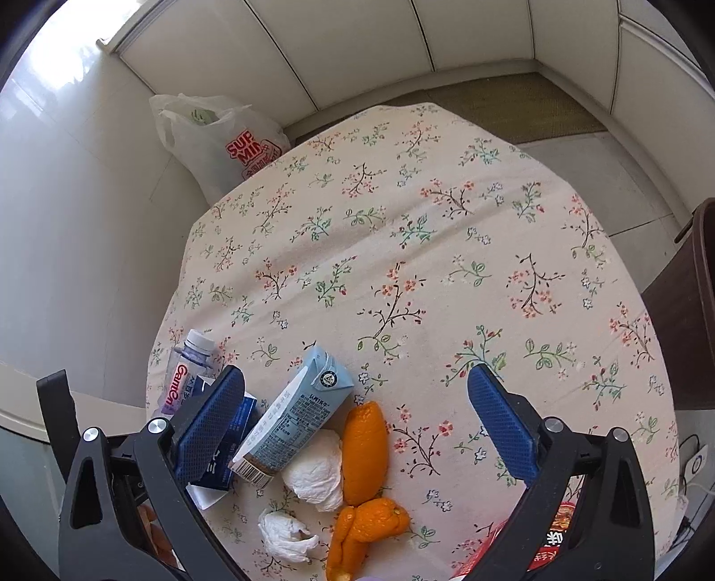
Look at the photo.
1. How big is the depth gap between the spot at pixel (279,368) and the spot at pixel (330,432)?
about 0.050 m
2. How big is the depth gap between the spot at pixel (336,205) and the spot at pixel (386,254)?
about 0.048 m
3. How big is the depth gap between the spot at pixel (267,214) and the spot at pixel (436,176)?
about 0.078 m
